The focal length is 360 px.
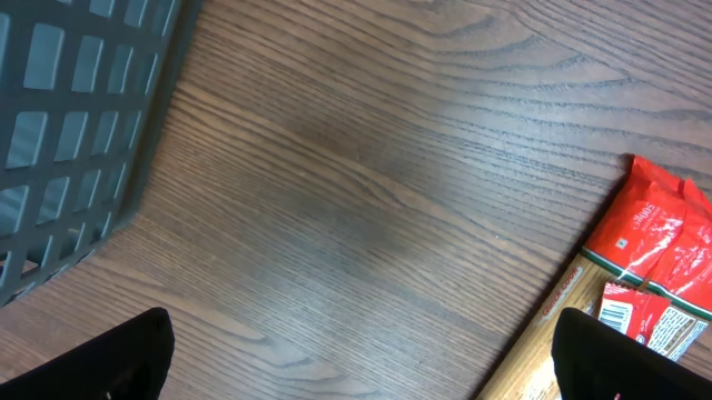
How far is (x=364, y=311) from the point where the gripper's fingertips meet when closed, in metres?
0.193

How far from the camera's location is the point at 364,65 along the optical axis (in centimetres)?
24.6

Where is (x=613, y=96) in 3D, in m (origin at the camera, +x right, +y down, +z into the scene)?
(0.164, -0.067, 0.228)

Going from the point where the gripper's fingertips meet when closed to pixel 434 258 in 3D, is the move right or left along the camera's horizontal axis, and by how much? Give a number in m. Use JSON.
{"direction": "right", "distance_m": 0.057}

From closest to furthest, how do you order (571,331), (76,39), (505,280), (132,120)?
(571,331)
(76,39)
(132,120)
(505,280)

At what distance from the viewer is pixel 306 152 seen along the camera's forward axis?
263 millimetres

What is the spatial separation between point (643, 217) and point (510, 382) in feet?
0.463

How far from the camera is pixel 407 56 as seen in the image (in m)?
0.241

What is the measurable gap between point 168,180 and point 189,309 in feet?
0.361

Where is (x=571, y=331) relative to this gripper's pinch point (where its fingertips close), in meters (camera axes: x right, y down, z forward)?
(0.049, -0.004, -0.015)

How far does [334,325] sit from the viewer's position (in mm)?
287

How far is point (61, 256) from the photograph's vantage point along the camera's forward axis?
216 mm

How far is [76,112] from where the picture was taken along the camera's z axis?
173mm

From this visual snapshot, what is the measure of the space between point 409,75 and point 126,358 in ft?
0.726

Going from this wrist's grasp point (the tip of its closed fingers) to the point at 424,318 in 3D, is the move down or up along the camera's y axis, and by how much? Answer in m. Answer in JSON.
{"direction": "down", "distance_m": 0.056}

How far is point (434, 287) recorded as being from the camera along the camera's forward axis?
0.270 m

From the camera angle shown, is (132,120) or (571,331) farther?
(132,120)

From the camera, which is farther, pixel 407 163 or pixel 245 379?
pixel 245 379

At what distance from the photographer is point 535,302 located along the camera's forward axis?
0.261 metres

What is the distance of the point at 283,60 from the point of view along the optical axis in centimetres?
25.3

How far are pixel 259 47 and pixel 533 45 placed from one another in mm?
183

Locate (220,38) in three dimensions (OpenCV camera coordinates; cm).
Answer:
(-9.7, -11.6, 25.5)

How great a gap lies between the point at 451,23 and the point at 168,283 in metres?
0.295

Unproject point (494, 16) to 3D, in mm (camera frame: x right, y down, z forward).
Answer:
(88, -119, 229)

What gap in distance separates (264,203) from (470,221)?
6.01 inches

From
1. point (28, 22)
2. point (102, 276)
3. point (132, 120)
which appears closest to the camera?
point (28, 22)
